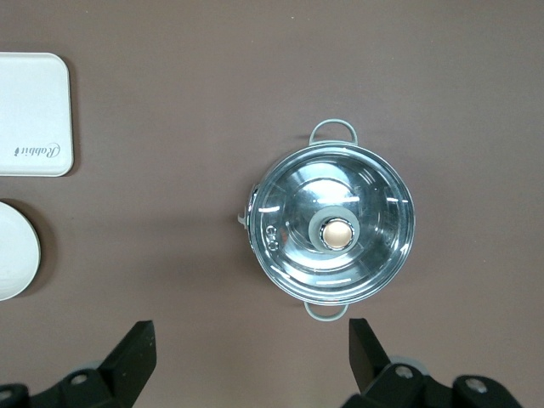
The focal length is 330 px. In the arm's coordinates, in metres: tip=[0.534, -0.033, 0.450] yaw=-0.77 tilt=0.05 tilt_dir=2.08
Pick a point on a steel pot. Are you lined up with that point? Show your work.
Steel pot: at (327, 218)
Where the gripper would land: (276, 217)
Gap right in the picture: about 0.070 m
Gap up in the picture: about 0.014 m
Picture right, in the arm's axes = (cos(yaw), sin(yaw)) = (cos(-0.77), sin(-0.77)) = (0.718, -0.696)
Picture up, in the arm's axes = (-sin(yaw), cos(yaw)) = (0.696, 0.718)
Move = gap right * picture right + gap up * picture up = 0.070 * (0.718, -0.696) + 0.014 * (0.696, 0.718) = (0.060, -0.039) m
New position = tip + move = (0.534, -0.033) + (0.060, -0.039) = (0.594, -0.072) m
Distance to move = sqrt(0.060^2 + (-0.039)^2) = 0.072 m
Lined up (within 0.02 m)? 0.072 >= 0.02, so no
